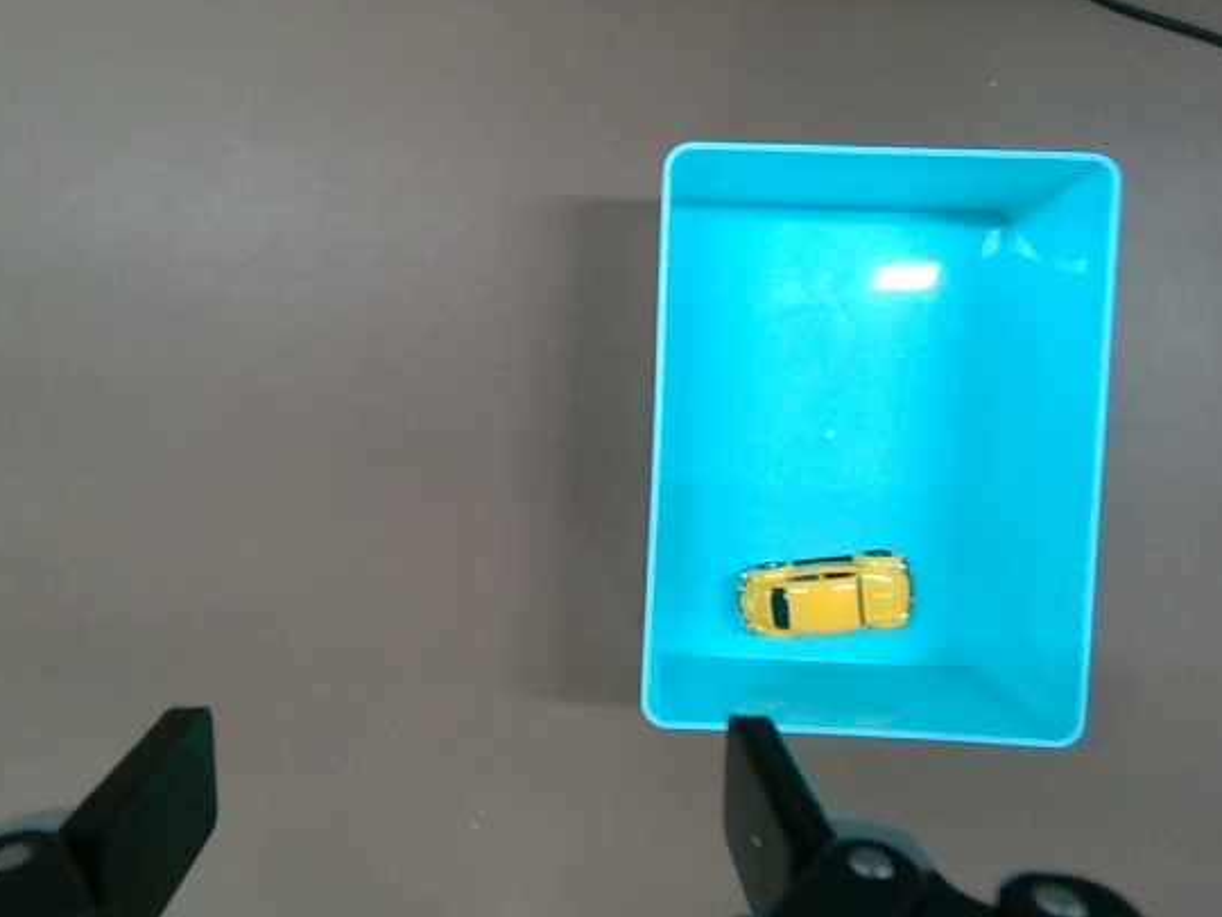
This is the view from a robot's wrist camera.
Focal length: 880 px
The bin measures 24.9 cm across.
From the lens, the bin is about 56.5 cm away.
